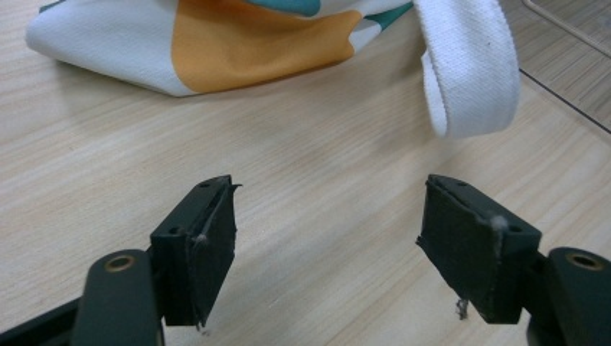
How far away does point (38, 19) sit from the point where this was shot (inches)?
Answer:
5.4
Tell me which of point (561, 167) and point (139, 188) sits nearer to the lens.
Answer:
point (139, 188)
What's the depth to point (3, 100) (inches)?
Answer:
5.8
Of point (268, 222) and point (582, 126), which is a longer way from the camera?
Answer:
point (582, 126)
